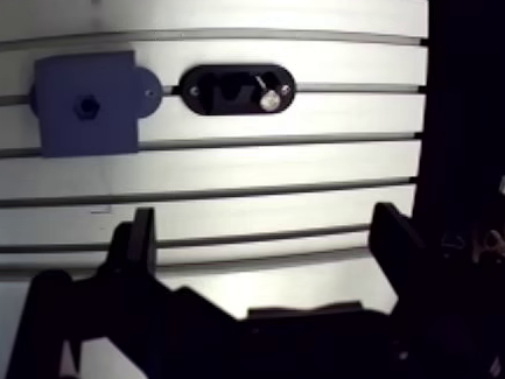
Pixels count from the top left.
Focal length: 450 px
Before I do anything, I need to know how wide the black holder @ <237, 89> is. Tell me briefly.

I'd say 0.045 metres.

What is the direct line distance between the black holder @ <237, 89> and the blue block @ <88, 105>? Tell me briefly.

roughly 0.129 metres

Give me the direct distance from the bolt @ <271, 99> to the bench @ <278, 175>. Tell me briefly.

They're about 0.098 metres apart.

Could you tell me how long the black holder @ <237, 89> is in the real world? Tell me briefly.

Approximately 0.106 metres.

